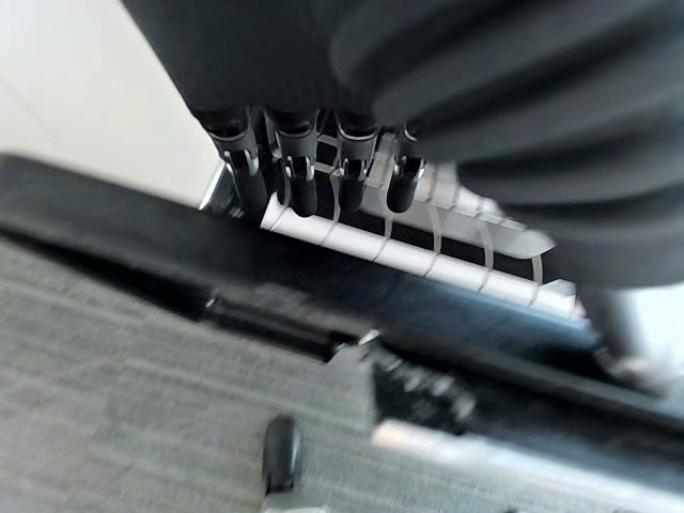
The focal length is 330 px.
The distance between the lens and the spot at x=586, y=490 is 12.5 centimetres.
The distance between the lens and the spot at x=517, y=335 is 12.5 centimetres.
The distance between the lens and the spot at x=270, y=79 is 7.3 centimetres.
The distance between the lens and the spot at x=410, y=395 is 10.3 centimetres.
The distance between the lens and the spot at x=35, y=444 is 55.9 centimetres.
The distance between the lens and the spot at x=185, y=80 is 7.7 centimetres.
